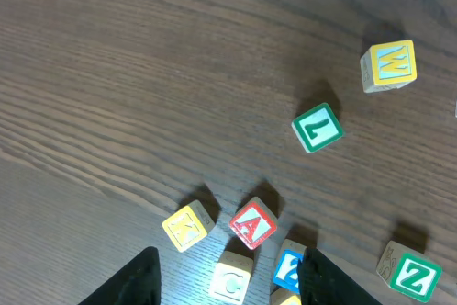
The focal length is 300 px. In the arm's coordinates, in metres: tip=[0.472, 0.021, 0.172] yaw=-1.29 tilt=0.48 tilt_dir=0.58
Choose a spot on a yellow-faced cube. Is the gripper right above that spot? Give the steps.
Yellow-faced cube: pixel (189, 224)
Where the gripper would land: (253, 202)
Error right in the picture ≈ -0.053 m
Error up in the picture ≈ -0.020 m
Picture right, in the arm's axes = (cos(yaw), sin(yaw)) = (cos(-1.29), sin(-1.29)) = (0.277, -0.961)
Picture up, in the arm's axes = (-sin(yaw), cos(yaw)) = (0.961, 0.277)
Move = error right × picture right + error up × picture up = -0.053 × (0.277, -0.961) + (-0.020) × (0.961, 0.277) = (-0.034, 0.045) m
Target = tip + move = (0.472, 0.021) + (-0.034, 0.045) = (0.438, 0.066) m
Distance to move = √((-0.034)² + 0.045²) = 0.056 m
Lined up (within 0.02 m)? 0.056 ≥ 0.02, so no
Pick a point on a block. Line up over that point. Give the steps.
Block: pixel (388, 65)
Where the gripper would land: (253, 202)
Error right in the picture ≈ 0.100 m
Error up in the picture ≈ 0.105 m
Picture right, in the arm's axes = (cos(yaw), sin(yaw)) = (cos(-1.29), sin(-1.29)) = (0.277, -0.961)
Picture up, in the arm's axes = (-sin(yaw), cos(yaw)) = (0.961, 0.277)
Move = error right × picture right + error up × picture up = 0.100 × (0.277, -0.961) + 0.105 × (0.961, 0.277) = (0.129, -0.067) m
Target = tip + move = (0.472, 0.021) + (0.129, -0.067) = (0.601, -0.046) m
Distance to move = √(0.129² + (-0.067)²) = 0.145 m
Lined up before moving (within 0.02 m)? 0.145 ≥ 0.02, so no
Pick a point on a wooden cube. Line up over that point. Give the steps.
Wooden cube: pixel (231, 275)
Where the gripper would land: (253, 202)
Error right in the picture ≈ -0.017 m
Error up in the picture ≈ -0.060 m
Picture right, in the arm's axes = (cos(yaw), sin(yaw)) = (cos(-1.29), sin(-1.29)) = (0.277, -0.961)
Picture up, in the arm's axes = (-sin(yaw), cos(yaw)) = (0.961, 0.277)
Move = error right × picture right + error up × picture up = -0.017 × (0.277, -0.961) + (-0.060) × (0.961, 0.277) = (-0.062, 0.000) m
Target = tip + move = (0.472, 0.021) + (-0.062, 0.000) = (0.410, 0.021) m
Distance to move = √((-0.062)² + 0.000²) = 0.062 m
Lined up before moving (within 0.02 m)? 0.062 ≥ 0.02, so no
